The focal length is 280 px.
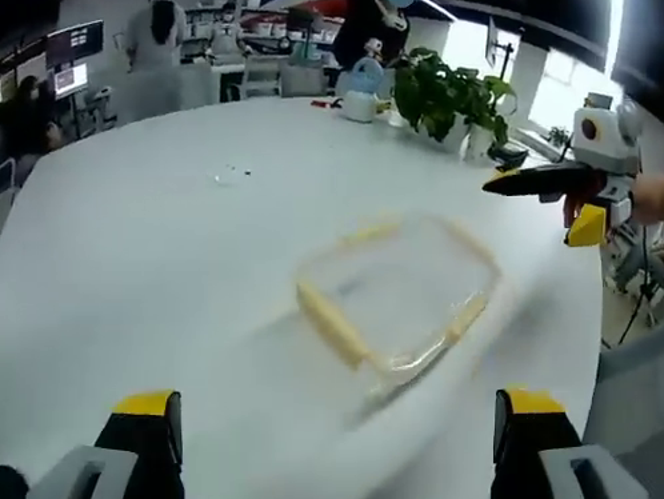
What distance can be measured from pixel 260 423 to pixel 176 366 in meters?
0.083

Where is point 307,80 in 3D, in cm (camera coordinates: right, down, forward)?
(-25.1, -157.8, 230.4)

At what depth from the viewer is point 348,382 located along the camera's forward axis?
206mm

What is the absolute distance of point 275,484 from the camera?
13.5cm

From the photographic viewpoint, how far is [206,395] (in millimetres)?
178

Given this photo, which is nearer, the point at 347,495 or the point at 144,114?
the point at 347,495

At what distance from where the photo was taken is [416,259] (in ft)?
1.103

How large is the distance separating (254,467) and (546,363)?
1.017 feet

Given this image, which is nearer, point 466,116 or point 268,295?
point 268,295

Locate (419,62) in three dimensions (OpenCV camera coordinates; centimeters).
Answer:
(22.6, -51.3, 61.8)

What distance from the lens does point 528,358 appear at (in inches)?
9.32

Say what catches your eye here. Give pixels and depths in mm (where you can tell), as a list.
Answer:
- potted plant (454,98): 594 mm
- clear plastic container (398,294)
- white table (172,247): 292 mm
- person (156,47)
- grey chair (644,387)

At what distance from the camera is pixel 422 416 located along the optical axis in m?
0.186

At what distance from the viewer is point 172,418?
0.254ft

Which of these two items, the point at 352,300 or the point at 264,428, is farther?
the point at 352,300

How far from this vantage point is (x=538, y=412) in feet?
0.219

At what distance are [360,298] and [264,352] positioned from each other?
109mm

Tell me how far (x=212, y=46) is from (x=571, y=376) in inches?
185.20
